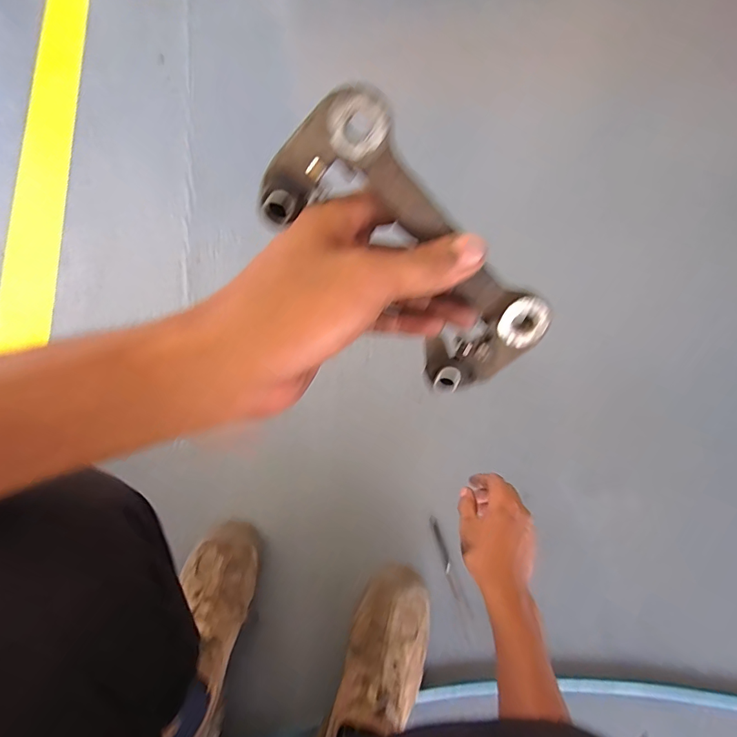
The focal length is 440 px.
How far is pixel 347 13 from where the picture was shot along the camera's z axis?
3.978ft

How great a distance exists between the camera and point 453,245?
217mm

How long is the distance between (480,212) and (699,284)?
0.590m

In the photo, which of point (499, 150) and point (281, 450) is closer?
point (281, 450)

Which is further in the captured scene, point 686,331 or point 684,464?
point 686,331

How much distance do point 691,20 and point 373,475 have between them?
122.6 cm

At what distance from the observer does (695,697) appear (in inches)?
24.12

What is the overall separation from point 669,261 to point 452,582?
94.8cm

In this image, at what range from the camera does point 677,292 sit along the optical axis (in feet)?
3.498

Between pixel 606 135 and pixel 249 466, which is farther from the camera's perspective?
pixel 606 135

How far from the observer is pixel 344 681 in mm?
553

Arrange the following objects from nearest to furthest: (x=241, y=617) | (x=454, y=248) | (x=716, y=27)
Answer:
(x=454, y=248) → (x=241, y=617) → (x=716, y=27)

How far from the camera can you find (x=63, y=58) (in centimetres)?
110.4

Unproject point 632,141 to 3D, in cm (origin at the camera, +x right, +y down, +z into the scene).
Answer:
(67.5, -58.1, 113.0)

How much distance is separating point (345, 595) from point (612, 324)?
0.944 m

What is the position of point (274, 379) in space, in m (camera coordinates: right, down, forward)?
(-0.041, 0.005, 0.192)

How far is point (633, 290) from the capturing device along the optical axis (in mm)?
1141

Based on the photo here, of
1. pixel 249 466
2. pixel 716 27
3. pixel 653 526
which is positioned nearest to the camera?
pixel 249 466

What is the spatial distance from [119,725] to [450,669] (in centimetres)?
43.8

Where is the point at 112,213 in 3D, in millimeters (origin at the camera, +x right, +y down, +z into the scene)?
(-552, -333, 955)

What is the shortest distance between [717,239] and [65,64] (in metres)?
1.615

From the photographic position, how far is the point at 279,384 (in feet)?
0.649

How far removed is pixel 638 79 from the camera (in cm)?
108.8
